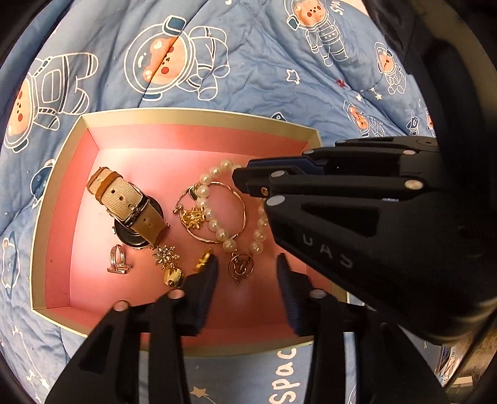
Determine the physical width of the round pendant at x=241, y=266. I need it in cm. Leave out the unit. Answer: 1.9
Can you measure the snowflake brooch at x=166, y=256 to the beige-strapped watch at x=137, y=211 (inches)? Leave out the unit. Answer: 1.7
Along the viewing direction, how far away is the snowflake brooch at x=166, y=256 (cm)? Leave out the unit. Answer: 11.4
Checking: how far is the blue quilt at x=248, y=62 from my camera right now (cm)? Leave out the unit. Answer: 16.6
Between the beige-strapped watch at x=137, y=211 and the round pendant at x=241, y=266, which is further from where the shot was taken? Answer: round pendant
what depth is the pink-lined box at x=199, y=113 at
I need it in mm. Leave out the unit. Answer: 122
